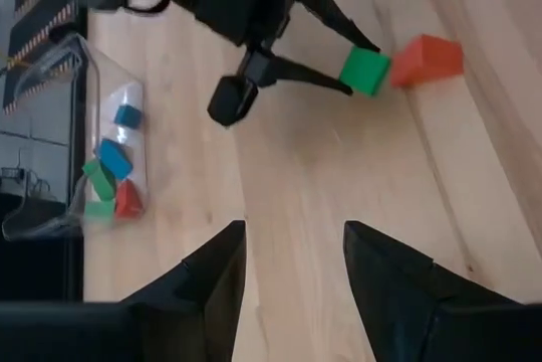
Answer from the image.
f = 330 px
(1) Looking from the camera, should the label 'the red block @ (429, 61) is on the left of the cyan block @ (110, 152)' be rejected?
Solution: yes
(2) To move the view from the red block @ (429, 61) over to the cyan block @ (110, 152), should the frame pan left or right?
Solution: left
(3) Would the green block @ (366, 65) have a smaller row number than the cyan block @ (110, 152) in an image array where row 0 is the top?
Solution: yes
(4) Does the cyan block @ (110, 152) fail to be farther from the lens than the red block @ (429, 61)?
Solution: no
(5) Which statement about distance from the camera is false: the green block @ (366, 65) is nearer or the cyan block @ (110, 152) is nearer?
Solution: the cyan block is nearer
